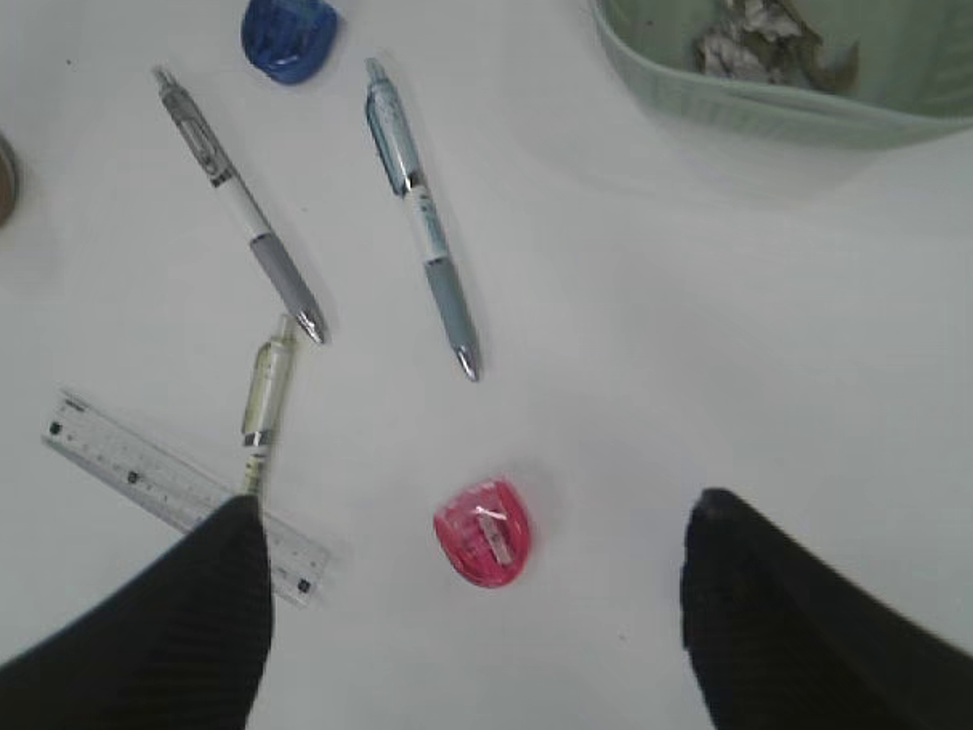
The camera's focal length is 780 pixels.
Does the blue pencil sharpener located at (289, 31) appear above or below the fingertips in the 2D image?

Above.

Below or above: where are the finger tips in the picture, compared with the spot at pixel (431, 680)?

Above.

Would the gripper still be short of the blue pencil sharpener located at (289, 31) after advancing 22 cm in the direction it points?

Yes.

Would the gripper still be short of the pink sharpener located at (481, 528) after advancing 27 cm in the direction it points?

No.

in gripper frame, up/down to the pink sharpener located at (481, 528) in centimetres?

Down: 13.7 cm.

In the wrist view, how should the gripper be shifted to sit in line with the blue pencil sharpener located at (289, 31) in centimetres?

Left: 7.5 cm / up: 5.7 cm.

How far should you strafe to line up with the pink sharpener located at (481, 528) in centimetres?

Right: 0.7 cm.

